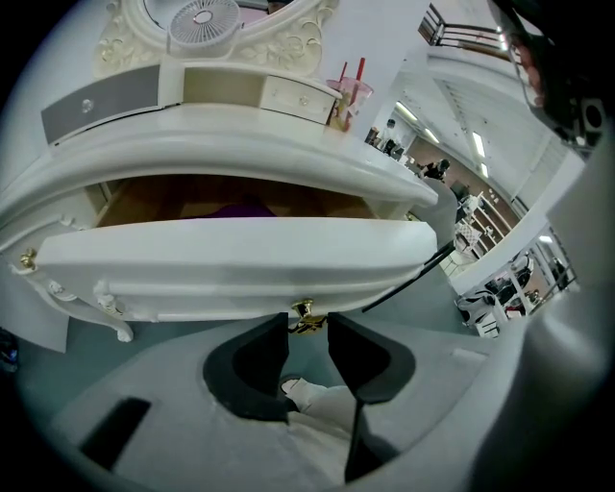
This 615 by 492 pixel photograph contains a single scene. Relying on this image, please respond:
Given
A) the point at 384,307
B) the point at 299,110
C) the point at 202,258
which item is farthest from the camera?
the point at 384,307

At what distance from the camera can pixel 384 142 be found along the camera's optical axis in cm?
358.7

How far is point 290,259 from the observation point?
3.22 inches

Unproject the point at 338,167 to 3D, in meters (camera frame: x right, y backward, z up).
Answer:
(0.024, -0.103, 0.057)

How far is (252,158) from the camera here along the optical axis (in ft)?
0.270

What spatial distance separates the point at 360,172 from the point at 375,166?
23mm

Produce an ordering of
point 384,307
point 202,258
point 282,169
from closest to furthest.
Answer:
1. point 202,258
2. point 282,169
3. point 384,307

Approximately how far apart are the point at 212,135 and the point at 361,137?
65.0cm

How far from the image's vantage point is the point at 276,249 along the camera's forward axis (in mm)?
83

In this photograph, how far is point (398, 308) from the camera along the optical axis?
1.007 metres

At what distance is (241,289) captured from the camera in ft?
0.299

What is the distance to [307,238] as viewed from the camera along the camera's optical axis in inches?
3.68

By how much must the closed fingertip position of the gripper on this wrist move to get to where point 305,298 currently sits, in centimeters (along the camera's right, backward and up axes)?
(-1.0, 0.5, 1.1)

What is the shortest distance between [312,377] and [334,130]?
3.086 feet

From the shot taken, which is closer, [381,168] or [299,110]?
[381,168]

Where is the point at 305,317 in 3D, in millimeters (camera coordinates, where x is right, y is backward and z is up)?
(-2, -105, -59)

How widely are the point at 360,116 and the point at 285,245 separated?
63.5cm

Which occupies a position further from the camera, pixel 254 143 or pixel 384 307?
pixel 384 307

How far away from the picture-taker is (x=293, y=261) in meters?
0.082

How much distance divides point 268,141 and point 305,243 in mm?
71

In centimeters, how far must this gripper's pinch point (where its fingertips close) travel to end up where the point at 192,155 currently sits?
14.0

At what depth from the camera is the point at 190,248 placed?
68 mm

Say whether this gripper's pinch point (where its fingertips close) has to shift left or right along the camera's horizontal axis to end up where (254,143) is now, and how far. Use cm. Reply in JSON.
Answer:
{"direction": "left", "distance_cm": 4.1}

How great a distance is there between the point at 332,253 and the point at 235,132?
100mm

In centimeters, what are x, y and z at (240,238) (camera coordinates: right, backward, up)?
(-3.9, -8.0, 0.2)

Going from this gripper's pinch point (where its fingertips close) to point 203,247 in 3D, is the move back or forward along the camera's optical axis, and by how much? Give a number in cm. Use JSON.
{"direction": "back", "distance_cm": 3.9}

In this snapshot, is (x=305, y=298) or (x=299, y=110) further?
(x=299, y=110)
